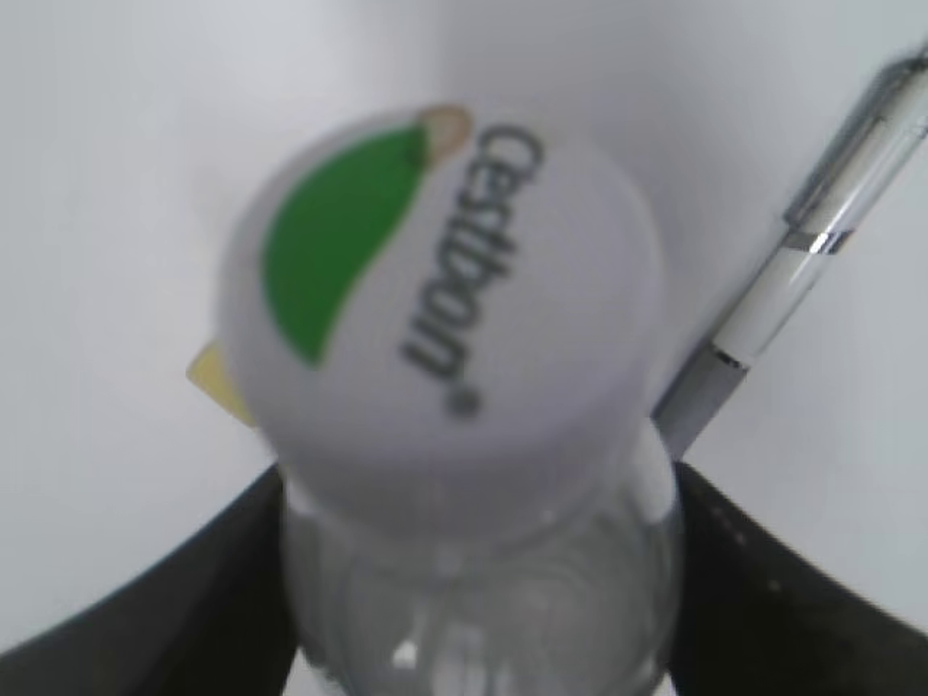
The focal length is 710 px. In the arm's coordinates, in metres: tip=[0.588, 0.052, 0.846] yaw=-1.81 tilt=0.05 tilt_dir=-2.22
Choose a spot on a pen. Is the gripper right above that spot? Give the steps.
Pen: at (877, 138)
Where the gripper would land: (462, 353)
Gap right in the image ≈ 0.090 m
Gap up in the image ≈ 0.053 m
Image right, in the arm's axes = (cos(yaw), sin(yaw)) = (cos(-1.81), sin(-1.81)) = (-0.237, -0.972)
Image up, in the arm's axes = (-sin(yaw), cos(yaw)) = (0.972, -0.237)
Move = gap right * image right + gap up * image up = 0.090 * (-0.237, -0.972) + 0.053 * (0.972, -0.237) = (0.030, -0.100) m
New position = tip + move = (0.588, 0.052) + (0.030, -0.100) = (0.618, -0.048) m
Length of the move = sqrt(0.030^2 + (-0.100)^2) = 0.104 m
Lined up (within 0.02 m)? 0.104 >= 0.02, so no
